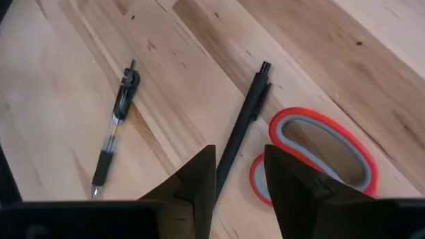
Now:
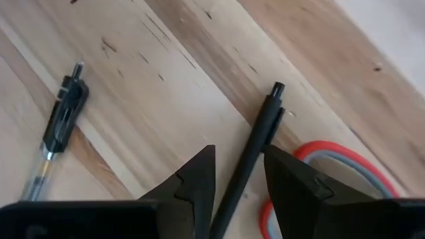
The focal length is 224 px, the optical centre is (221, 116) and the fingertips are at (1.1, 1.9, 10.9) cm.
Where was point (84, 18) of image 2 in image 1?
[138, 28]
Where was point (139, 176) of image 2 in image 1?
[169, 138]
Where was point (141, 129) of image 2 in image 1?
[171, 104]
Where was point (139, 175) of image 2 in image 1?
[169, 137]
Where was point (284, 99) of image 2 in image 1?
[272, 75]
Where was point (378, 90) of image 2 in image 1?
[360, 62]
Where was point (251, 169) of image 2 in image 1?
[244, 133]
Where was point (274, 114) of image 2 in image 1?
[262, 87]
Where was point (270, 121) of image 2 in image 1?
[259, 93]
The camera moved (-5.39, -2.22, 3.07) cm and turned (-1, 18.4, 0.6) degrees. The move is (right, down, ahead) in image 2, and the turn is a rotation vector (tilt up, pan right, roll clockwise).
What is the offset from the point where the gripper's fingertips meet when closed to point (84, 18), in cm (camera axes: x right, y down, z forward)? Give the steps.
In image 1: (138, 28)
Lens distortion: small
Without the rotation = (138, 28) rotated by (1, -18.4, -0.6) degrees = (39, 6)
Shift in x = 39 − 84 = -45 px
Pixels from centre = 39 − 221 = -182 px
Depth = (focal length × move right − pixels from centre × move ahead) ÷ shift = (224 × (-5.39) − (-182) × 3.07) ÷ (-45) = (-1207.36 − (-558.74)) ÷ (-45) = -648.62 ÷ (-45) = 14.4 cm
Right of the camera = (x − centre x) × depth ÷ focal length = (84 − 221) × 14.4 ÷ 224 = -8.8 cm
Down from the camera = (y − centre y) × depth ÷ focal length = (18 − 116) × 14.4 ÷ 224 = -6.3 cm
Offset = (right, down, depth) − fingertips = (-8.8, -6.3, 14.4) − (1.1, 1.9, 10.9) = (-9.9, -8.2, 3.5) cm
Is that point where the fingertips would close? no
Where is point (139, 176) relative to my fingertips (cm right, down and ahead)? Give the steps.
In image 1: (169, 138)
Lens distortion: small
Without the rotation = (169, 138) rotated by (1, -18.4, -0.6) degrees = (84, 138)
Shift in x = 84 − 139 = -55 px
Pixels from centre = 84 − 221 = -137 px
Depth = (focal length × move right − pixels from centre × move ahead) ÷ shift = (224 × (-5.39) − (-137) × 3.07) ÷ (-55) = (-1207.36 − (-420.59)) ÷ (-55) = -786.77 ÷ (-55) = 14.3 cm
Right of the camera = (x − centre x) × depth ÷ focal length = (139 − 221) × 14.3 ÷ 224 = -5.2 cm
Down from the camera = (y − centre y) × depth ÷ focal length = (176 − 116) × 14.3 ÷ 224 = 3.8 cm
Offset = (right, down, depth) − fingertips = (-5.2, 3.8, 14.3) − (1.1, 1.9, 10.9) = (-6.3, 1.9, 3.4) cm
Is that point where the fingertips would close? no
